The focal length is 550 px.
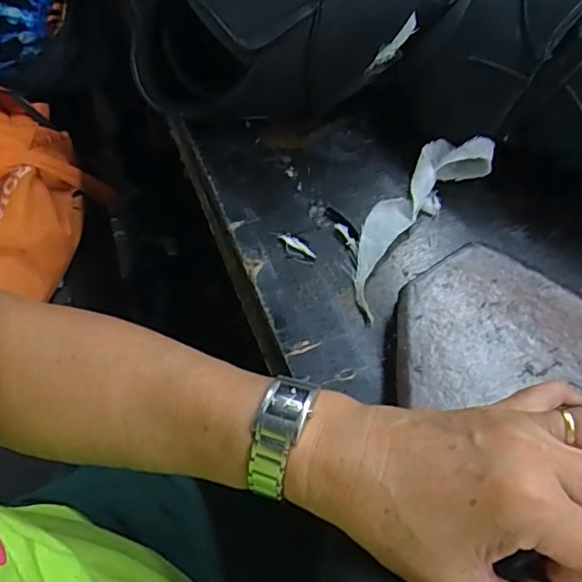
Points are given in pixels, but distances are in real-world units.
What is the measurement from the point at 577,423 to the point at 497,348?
0.330 feet

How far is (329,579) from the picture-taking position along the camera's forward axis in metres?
0.239

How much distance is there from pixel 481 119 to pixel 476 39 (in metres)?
0.051

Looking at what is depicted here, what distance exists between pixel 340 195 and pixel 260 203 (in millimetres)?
60

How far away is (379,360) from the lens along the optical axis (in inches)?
13.52

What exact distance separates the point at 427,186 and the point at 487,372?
143 mm

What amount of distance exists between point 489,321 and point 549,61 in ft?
0.528

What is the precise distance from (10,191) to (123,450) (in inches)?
17.35

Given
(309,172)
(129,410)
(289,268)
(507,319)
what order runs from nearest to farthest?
(129,410), (507,319), (289,268), (309,172)

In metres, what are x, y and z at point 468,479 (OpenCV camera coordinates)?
(0.067, 0.072, 0.210)

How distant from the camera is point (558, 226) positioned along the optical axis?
0.391 meters

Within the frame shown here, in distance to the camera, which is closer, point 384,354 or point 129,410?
point 129,410

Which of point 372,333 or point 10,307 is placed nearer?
point 10,307

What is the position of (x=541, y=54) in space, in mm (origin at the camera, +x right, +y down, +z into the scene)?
(151, -142, 331)

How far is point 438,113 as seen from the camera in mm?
393

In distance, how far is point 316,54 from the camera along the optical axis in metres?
0.379

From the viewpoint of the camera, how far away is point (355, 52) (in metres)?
0.382

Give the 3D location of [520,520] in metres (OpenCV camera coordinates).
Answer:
(0.084, 0.083, 0.201)

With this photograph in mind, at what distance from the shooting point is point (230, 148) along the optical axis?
424 mm

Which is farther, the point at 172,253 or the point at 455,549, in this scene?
the point at 172,253

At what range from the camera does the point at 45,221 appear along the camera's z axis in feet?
1.979

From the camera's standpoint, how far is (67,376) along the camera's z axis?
0.893 ft

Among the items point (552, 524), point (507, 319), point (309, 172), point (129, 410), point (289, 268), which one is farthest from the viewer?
point (309, 172)
